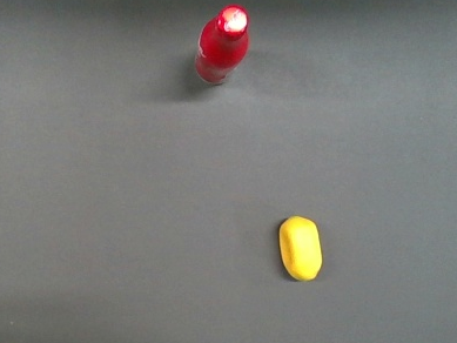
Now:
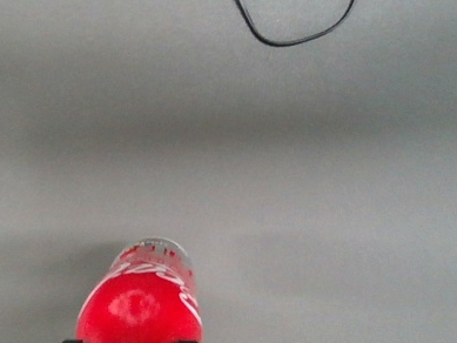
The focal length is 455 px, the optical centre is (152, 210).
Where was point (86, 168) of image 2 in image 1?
[151, 23]
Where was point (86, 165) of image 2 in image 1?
[151, 21]
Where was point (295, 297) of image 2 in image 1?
[291, 122]
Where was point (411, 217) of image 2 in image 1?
[374, 69]
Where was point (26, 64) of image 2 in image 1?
out of view
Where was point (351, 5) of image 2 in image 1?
out of view
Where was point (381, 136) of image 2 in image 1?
[356, 10]
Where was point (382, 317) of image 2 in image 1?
[351, 139]
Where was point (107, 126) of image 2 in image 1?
out of view
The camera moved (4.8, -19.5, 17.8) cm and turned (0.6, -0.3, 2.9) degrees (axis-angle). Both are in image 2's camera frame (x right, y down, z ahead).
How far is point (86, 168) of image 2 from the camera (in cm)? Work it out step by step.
In image 1: (151, 23)
Lens distortion: small
Corrected for the turn = (151, 23) rotated by (-0.6, 0.3, -2.9) degrees = (144, 29)
Shift in y = 29 - 168 = -139 px
Pixels from centre = 29 - 210 = -181 px
Depth = (focal length * move down - pixels from centre * move ahead) / shift = (455 * (-19.5) - (-181) * 17.8) / (-139) = (-8872.5 - (-3221.8)) / (-139) = -5650.7 / (-139) = 40.7 cm
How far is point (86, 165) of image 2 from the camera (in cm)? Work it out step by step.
In image 1: (151, 21)
Lens distortion: small
Corrected for the turn = (151, 21) rotated by (-0.6, 0.3, -2.9) degrees = (144, 27)
Shift in y = 27 - 165 = -138 px
Pixels from centre = 27 - 210 = -183 px
Depth = (focal length * move down - pixels from centre * move ahead) / shift = (455 * (-19.5) - (-183) * 17.8) / (-138) = (-8872.5 - (-3257.4)) / (-138) = -5615.1 / (-138) = 40.7 cm
